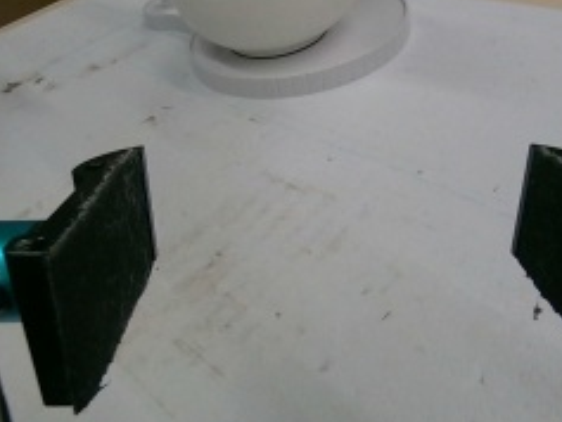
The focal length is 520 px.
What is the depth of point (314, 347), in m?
0.201
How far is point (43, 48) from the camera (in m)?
0.481
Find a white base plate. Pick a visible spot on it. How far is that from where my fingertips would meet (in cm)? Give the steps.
Where the fingertips would meet: at (334, 235), depth ~ 11.2 cm
White base plate: at (361, 43), depth ~ 34.5 cm
Forward = object depth - fingertip depth = 34.5 - 11.2 = 23.3 cm
Right of the fingertips ~ 3.7 cm
Down from the fingertips ~ -11.5 cm
Total distance = sqrt(forward**2 + right**2 + down**2) = sqrt(23.3**2 + 3.7**2 + (-11.5)**2) = 26.2 cm
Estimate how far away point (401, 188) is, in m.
0.257
